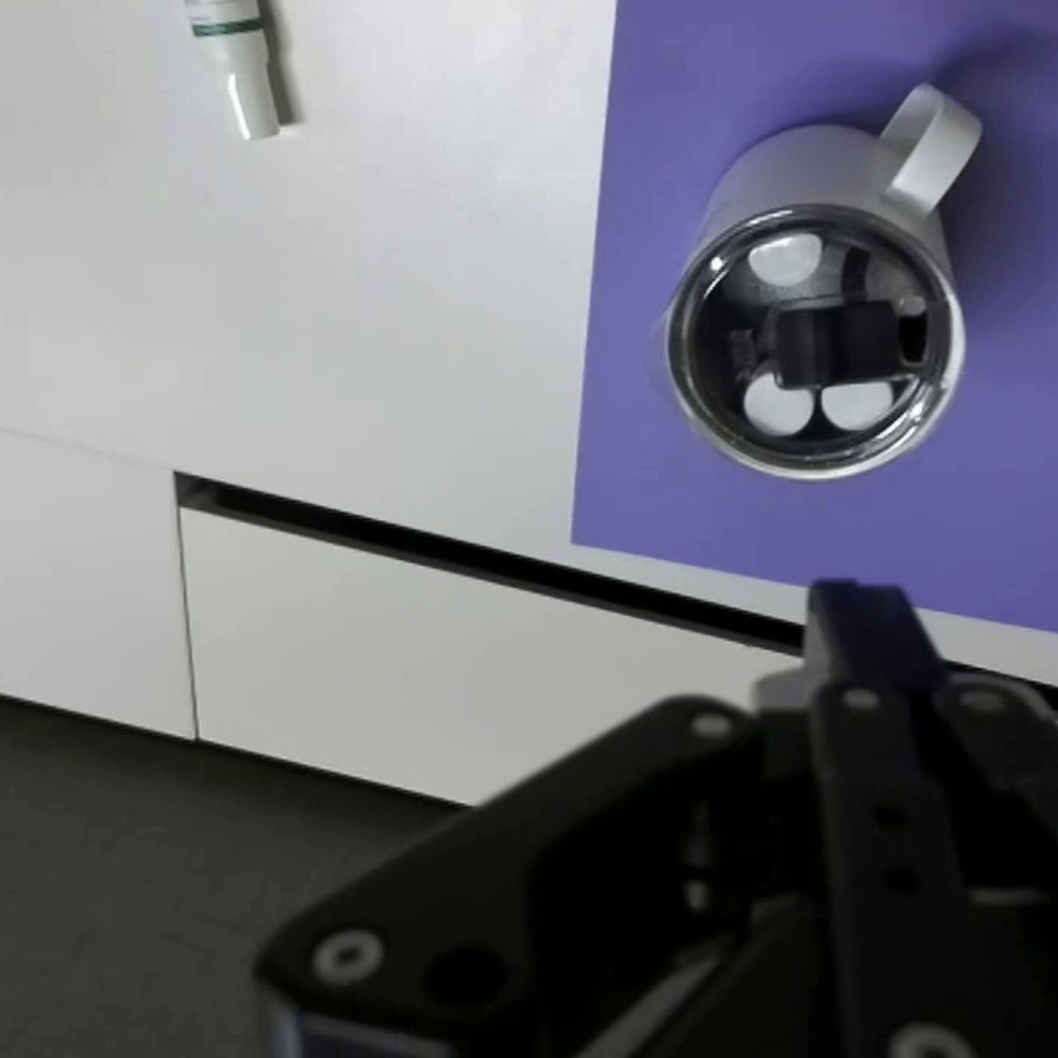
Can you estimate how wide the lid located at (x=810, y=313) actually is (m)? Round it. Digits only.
0.08
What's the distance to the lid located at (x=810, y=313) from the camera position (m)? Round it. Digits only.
0.31
